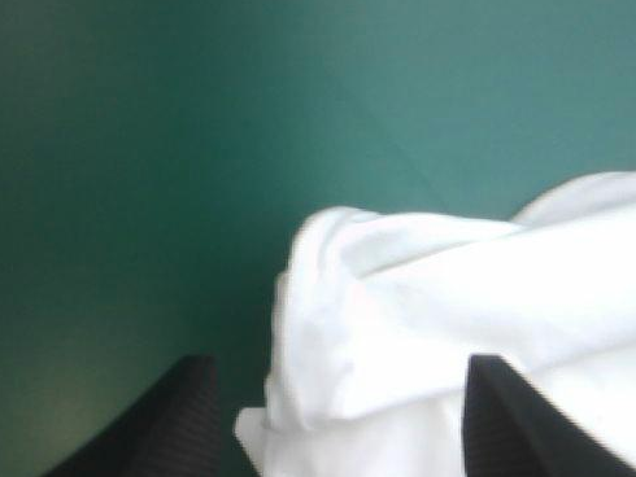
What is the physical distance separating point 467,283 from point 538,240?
32 millimetres

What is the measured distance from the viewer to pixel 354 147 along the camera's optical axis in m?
0.253

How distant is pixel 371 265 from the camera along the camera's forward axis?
253mm

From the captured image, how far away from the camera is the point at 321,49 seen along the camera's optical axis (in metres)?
0.258

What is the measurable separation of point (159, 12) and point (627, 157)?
0.195 metres

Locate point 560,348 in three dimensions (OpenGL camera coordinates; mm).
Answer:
(96, -43, -252)

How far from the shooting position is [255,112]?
25.5 cm

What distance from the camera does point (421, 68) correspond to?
256mm

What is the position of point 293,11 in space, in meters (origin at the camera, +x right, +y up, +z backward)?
(-0.010, 0.092, -0.259)

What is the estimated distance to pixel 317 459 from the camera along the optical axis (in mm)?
245

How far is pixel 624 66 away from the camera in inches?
9.97

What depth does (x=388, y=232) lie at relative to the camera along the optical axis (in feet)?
0.828

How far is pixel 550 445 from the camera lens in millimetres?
84

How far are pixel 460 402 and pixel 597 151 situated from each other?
113mm

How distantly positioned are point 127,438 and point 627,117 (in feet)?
0.761

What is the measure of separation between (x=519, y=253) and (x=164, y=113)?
0.149 meters

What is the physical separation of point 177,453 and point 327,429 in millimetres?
162

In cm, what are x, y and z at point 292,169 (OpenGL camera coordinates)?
(-1.0, 2.8, -25.3)
